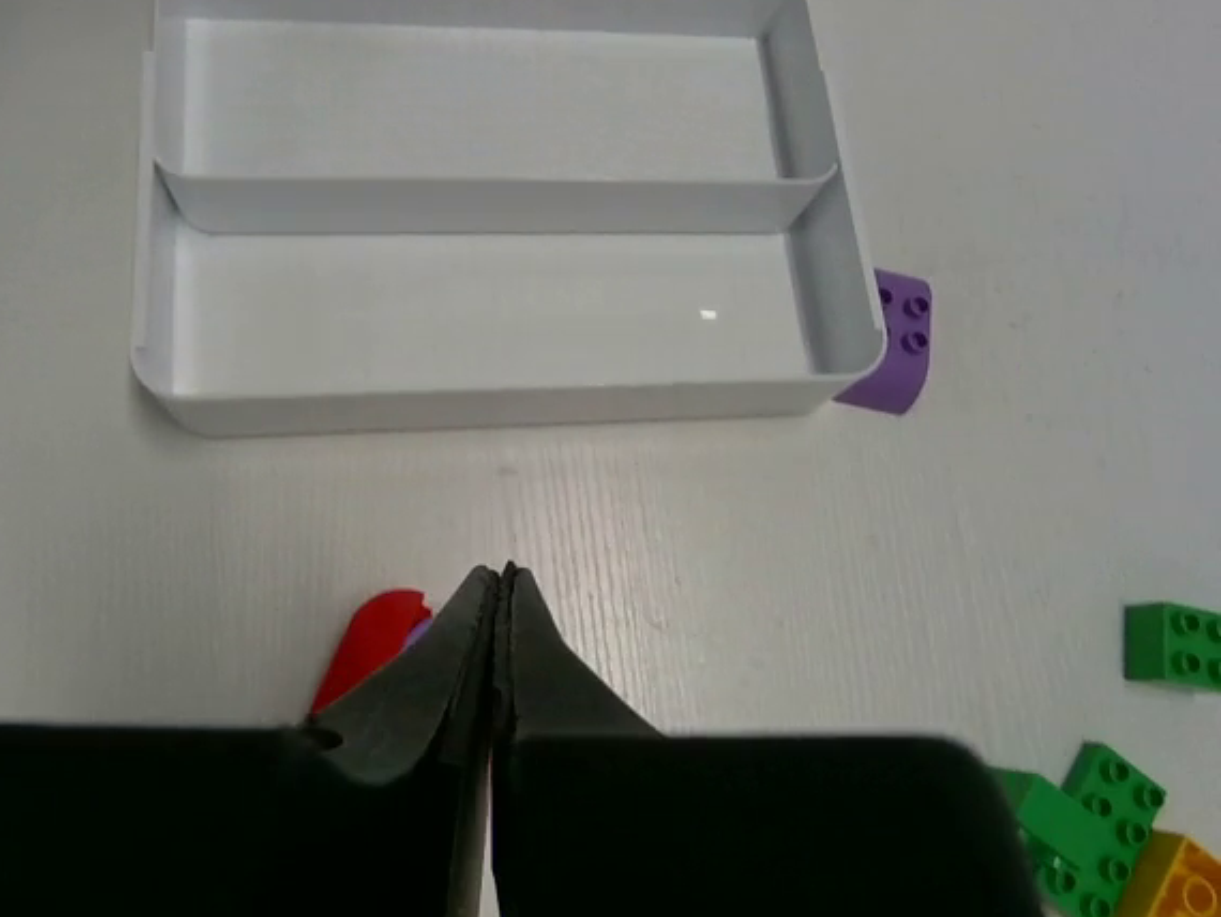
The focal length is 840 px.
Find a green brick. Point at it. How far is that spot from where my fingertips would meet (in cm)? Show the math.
Where the fingertips would meet: pixel (500, 588), depth ≈ 14.9 cm
Green brick: pixel (1170, 637), depth ≈ 32.9 cm
Forward = object depth − fingertip depth = 32.9 − 14.9 = 18.0 cm
Right of the fingertips ≈ 25.8 cm
Down from the fingertips ≈ 4.0 cm
Straight-line distance = √(forward² + right² + down²) = √(18.0² + 25.8² + 4.0²) = 31.7 cm
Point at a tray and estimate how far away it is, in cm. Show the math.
Pixel: (446, 193)
Edge pixels: (140, 201), (849, 201)
Size in the image = 849 − 140 = 709 px
True size ≈ 26.7 cm
Distance from the camera = focal length × true size ÷ size in the image = 840 × 26.7 ÷ 709 = 31.6 cm
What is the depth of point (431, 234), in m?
0.343
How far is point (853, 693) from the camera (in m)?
0.325
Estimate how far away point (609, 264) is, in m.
0.351
